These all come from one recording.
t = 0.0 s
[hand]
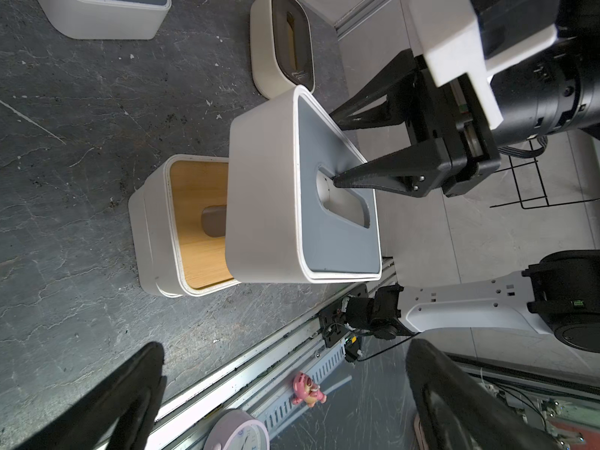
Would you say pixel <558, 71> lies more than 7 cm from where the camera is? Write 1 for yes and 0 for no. 1
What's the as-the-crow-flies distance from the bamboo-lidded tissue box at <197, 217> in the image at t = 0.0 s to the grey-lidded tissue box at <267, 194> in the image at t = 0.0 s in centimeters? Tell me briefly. Somewhere around 12.2 cm.
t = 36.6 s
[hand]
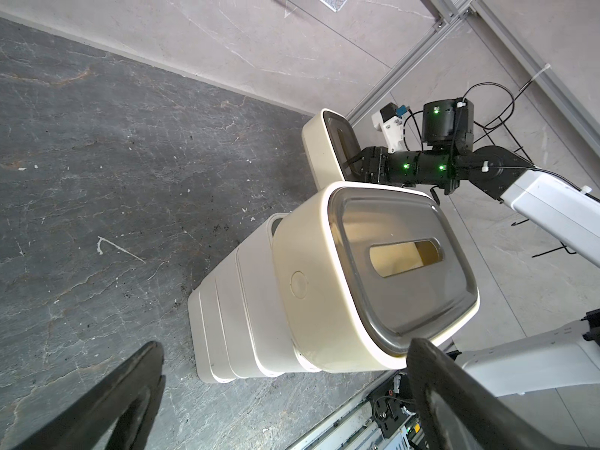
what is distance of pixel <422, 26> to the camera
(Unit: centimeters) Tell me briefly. It's roughly 72.3 cm from the lens.
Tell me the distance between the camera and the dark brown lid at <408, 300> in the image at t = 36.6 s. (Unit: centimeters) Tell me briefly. Roughly 17.6 cm.
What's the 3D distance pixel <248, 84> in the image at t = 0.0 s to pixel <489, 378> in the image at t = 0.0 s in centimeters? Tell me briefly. My estimate is 86.4 cm.
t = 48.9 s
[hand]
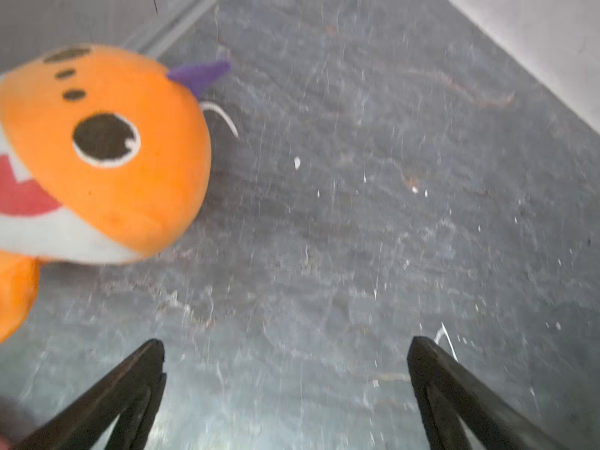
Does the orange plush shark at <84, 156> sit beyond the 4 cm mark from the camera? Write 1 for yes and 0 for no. 1
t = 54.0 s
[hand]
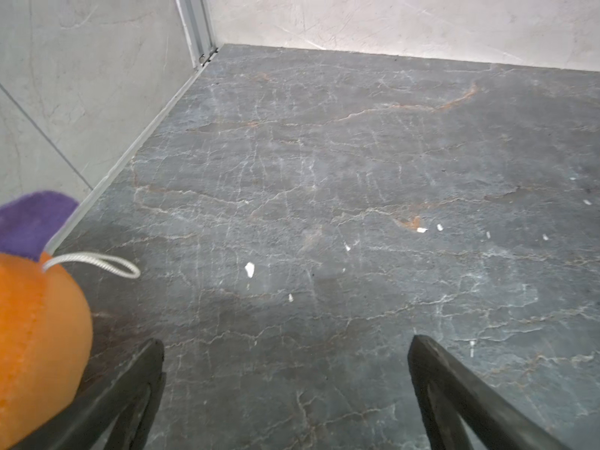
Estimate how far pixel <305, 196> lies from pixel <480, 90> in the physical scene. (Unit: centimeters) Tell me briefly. Looks like 25.7 cm.
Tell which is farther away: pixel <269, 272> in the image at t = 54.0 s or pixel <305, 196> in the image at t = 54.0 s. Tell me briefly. Looks like pixel <305, 196> in the image at t = 54.0 s.
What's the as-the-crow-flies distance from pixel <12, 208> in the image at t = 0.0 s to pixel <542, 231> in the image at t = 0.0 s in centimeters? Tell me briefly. My estimate is 88.3 cm.
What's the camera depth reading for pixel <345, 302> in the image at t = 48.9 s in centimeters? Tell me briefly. Close to 22.3 cm.
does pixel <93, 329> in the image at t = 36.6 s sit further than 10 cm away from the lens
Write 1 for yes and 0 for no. 1
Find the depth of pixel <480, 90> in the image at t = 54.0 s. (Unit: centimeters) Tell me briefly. 30.0 cm, roughly.
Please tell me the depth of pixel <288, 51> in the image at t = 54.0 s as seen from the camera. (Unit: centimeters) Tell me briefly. Close to 35.7 cm.
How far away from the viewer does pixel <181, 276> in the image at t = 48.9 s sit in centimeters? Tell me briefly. It's roughly 18.8 cm from the lens.
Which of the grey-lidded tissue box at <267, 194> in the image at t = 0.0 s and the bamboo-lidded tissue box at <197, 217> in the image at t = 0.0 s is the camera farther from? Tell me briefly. Farther: the bamboo-lidded tissue box
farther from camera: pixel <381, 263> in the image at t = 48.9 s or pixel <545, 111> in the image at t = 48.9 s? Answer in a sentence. Pixel <545, 111> in the image at t = 48.9 s lies farther out.
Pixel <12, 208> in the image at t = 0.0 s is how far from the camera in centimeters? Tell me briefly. I'd estimate 21.7 cm.
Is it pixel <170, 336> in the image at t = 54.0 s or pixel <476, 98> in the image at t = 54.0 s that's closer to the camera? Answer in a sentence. Pixel <170, 336> in the image at t = 54.0 s is closer to the camera.
